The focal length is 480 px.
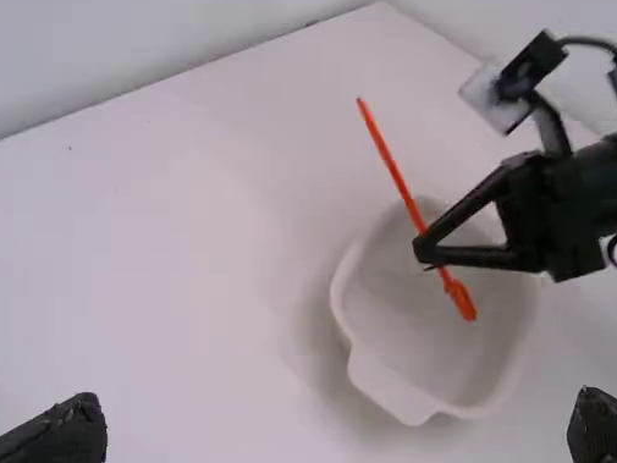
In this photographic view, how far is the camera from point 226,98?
504 mm

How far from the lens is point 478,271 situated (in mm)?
422

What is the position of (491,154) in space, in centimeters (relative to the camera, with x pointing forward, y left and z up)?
(61.4, -24.1, 10.1)

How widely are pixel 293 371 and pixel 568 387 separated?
24.1 cm

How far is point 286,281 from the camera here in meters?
0.37

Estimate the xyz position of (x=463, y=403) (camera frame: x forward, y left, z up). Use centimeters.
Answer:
(33.1, -11.1, -12.3)

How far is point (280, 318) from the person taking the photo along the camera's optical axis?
1.122 ft

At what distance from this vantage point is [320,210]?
1.417ft

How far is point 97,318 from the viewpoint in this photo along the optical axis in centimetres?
29.9

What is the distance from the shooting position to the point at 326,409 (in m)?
0.30

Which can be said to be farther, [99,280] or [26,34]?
[26,34]

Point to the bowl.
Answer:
(356, 368)

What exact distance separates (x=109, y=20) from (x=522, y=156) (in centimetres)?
35.1

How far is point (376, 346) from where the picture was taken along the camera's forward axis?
0.35 m

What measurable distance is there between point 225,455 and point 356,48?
1.938 ft

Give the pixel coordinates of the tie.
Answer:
[394,177]

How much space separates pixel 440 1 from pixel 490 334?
2.197 feet

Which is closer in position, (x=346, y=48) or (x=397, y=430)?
(x=397, y=430)

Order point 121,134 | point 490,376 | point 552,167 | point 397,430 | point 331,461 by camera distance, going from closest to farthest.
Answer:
point 552,167, point 331,461, point 397,430, point 490,376, point 121,134
